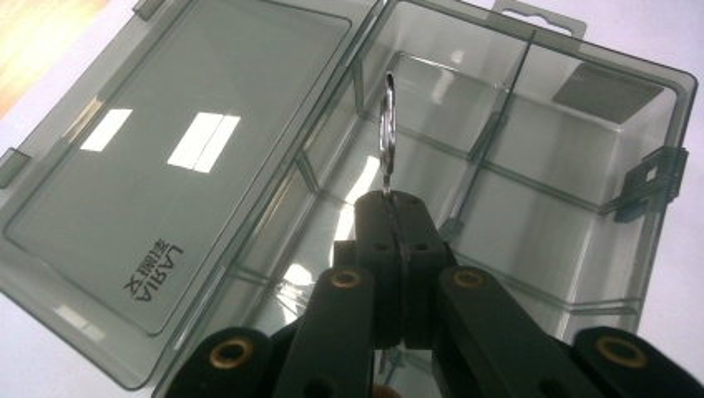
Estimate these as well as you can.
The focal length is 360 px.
pixel (596, 90) to pixel (391, 221) depth separation:
6.9 centimeters
depth reading for pixel (327, 228):
17.0 centimeters
Distance (pixel (415, 133), pixel (485, 30)):
5.6 centimeters
Distance (pixel (327, 228), pixel (530, 305)):
9.6 centimeters
closest between pixel (415, 133) and pixel (530, 305):
pixel (530, 305)
pixel (485, 30) depth:
16.3 centimeters
pixel (606, 75) camera distance:
15.5 centimeters
